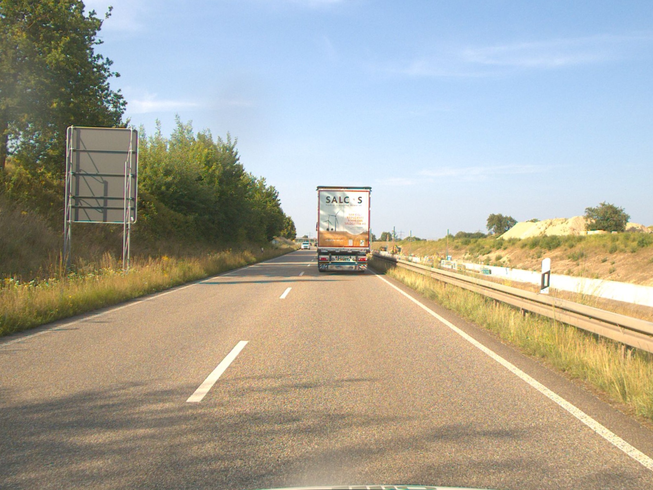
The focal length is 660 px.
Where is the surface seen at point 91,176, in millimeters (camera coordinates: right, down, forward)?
(-8183, -2277, 23206)

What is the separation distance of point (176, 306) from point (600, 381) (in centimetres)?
1111

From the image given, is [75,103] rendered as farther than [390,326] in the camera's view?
Yes

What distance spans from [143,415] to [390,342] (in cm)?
520

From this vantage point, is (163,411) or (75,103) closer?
(163,411)

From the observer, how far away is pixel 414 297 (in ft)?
61.6

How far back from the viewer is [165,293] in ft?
65.1

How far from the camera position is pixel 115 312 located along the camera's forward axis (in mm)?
14779

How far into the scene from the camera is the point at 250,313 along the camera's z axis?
14.3 meters

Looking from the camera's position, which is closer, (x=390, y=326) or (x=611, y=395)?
(x=611, y=395)

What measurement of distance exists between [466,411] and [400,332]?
541 cm

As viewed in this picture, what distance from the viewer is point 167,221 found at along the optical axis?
4182cm

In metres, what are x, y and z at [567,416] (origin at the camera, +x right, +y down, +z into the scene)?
(2.20, 1.49, 5.96)

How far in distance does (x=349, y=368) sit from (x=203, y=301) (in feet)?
31.6

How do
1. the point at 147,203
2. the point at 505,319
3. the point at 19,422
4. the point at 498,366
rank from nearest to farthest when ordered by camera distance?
the point at 19,422 < the point at 498,366 < the point at 505,319 < the point at 147,203

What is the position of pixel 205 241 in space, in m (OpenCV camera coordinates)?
(-9.50, -0.30, 51.99)

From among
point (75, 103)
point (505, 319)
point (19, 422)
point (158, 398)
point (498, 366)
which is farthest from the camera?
point (75, 103)

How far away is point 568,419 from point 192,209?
45.6m

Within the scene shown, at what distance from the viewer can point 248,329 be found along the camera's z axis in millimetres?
11730

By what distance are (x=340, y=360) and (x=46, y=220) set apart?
70.6 feet

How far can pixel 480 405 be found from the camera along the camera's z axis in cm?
632

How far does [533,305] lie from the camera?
1077 centimetres

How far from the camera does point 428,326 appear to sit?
489 inches
